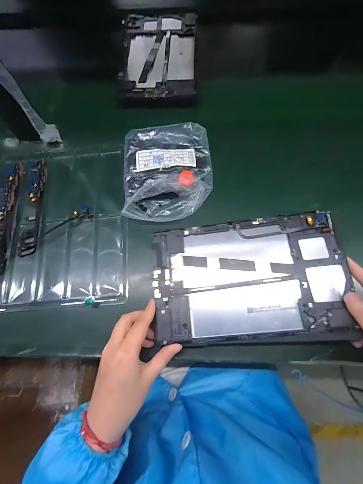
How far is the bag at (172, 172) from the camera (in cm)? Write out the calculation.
Edge pixels: (166, 125), (165, 222)
Actual span ~ 15.8 cm
Apparent span = sqrt((166 - 165)**2 + (222 - 125)**2) = 97 px
Focal length ~ 230 px
Depth = focal length * actual span / apparent span = 230 * 15.8 / 97 = 37.5 cm
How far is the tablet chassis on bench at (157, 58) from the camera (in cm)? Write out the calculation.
Edge pixels: (157, 15), (157, 104)
Actual span ~ 17.5 cm
Apparent span = 104 - 15 = 89 px
Depth = focal length * actual span / apparent span = 230 * 17.5 / 89 = 45.2 cm
